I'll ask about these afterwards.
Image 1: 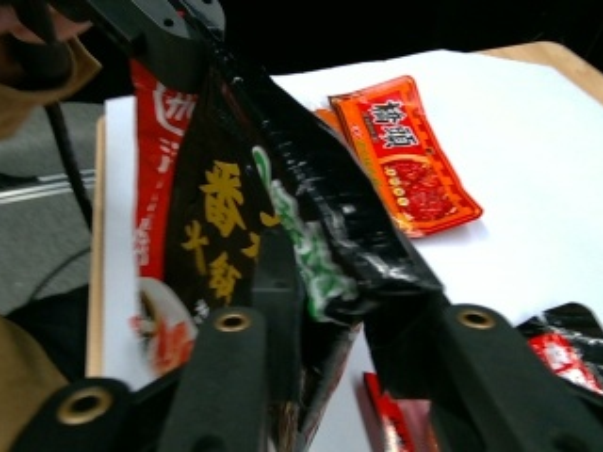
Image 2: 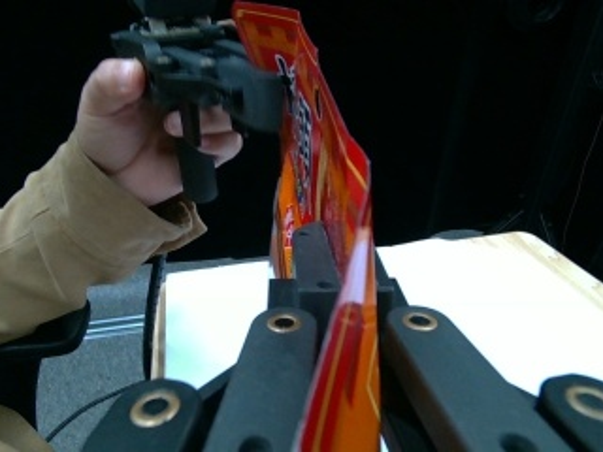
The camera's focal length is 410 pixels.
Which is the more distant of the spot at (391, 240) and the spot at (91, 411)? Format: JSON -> {"answer": "spot at (391, 240)"}
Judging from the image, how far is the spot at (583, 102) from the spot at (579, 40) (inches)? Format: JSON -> {"answer_in": 7.2}
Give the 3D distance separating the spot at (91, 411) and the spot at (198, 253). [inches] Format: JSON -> {"answer_in": 20.1}
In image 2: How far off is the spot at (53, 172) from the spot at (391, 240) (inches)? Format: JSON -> {"answer_in": 49.9}
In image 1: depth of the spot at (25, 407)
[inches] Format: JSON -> {"answer_in": 10.4}
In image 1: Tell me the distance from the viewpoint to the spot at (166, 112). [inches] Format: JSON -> {"answer_in": 6.0}
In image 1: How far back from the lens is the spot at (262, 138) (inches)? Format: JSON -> {"answer_in": 3.7}
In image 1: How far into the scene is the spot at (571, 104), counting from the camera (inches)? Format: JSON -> {"answer_in": 17.2}
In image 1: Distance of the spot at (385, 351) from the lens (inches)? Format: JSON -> {"answer_in": 3.2}
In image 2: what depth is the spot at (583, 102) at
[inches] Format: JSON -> {"answer_in": 50.2}
